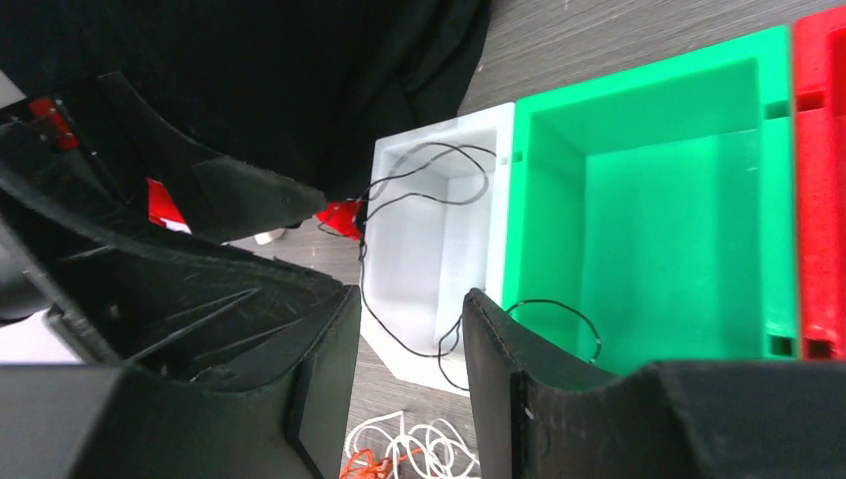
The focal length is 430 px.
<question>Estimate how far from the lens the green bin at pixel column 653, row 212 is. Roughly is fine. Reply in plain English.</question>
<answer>About 257 mm from the camera.</answer>
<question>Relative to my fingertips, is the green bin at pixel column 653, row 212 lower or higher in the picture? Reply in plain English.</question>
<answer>The green bin at pixel column 653, row 212 is higher in the picture.</answer>
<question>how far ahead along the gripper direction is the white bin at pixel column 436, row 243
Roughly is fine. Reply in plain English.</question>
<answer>151 mm more.</answer>
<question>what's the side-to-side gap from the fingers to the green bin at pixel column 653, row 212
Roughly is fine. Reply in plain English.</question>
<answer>About 145 mm to the right, I think.</answer>
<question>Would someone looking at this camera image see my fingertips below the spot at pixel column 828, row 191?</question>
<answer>Yes.</answer>
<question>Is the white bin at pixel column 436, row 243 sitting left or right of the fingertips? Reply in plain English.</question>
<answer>Confirmed: right.</answer>
